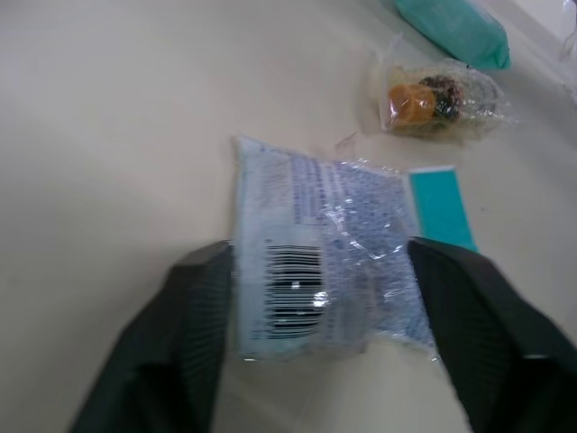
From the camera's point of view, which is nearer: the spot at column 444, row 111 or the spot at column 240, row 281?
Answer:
spot at column 240, row 281
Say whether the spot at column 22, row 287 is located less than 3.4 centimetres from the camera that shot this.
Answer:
No
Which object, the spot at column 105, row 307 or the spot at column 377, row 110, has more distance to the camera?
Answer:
spot at column 377, row 110
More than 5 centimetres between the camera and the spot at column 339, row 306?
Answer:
Yes
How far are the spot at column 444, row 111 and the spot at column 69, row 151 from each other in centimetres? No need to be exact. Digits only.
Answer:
15
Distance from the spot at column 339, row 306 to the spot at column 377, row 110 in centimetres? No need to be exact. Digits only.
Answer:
10
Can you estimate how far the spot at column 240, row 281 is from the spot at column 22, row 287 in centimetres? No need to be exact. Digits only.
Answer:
5
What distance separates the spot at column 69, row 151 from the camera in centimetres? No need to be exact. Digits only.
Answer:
9
